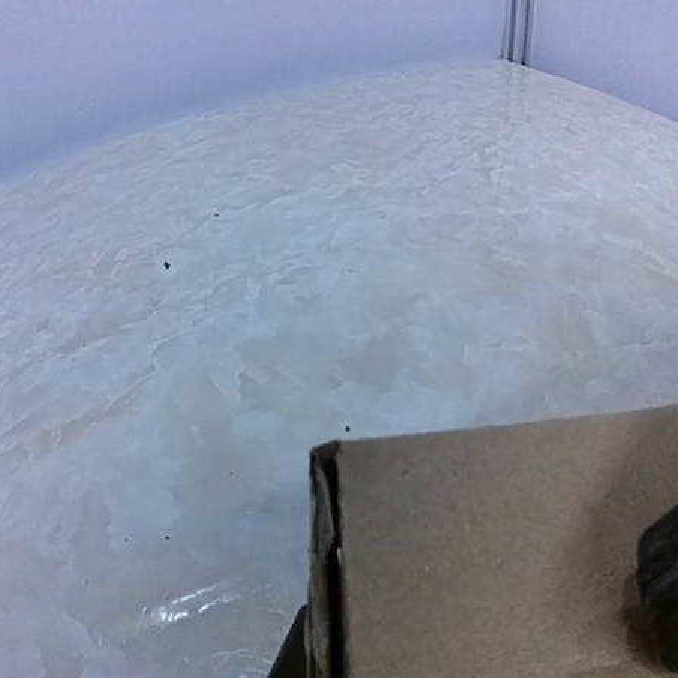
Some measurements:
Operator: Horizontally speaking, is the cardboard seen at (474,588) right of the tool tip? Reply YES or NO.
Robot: YES
